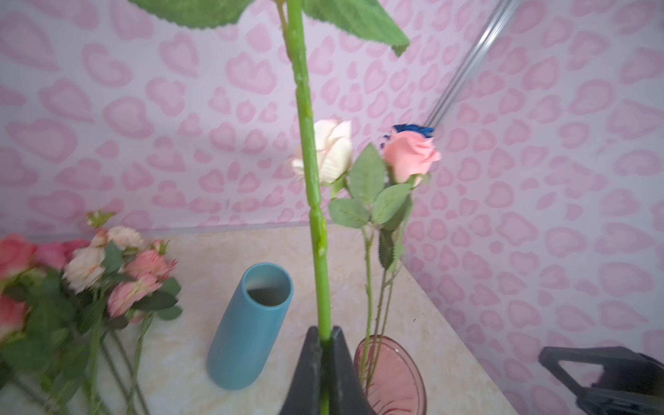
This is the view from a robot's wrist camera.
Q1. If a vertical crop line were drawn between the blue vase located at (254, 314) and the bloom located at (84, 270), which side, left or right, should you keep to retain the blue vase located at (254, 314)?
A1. right

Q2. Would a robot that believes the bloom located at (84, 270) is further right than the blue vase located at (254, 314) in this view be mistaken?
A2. yes

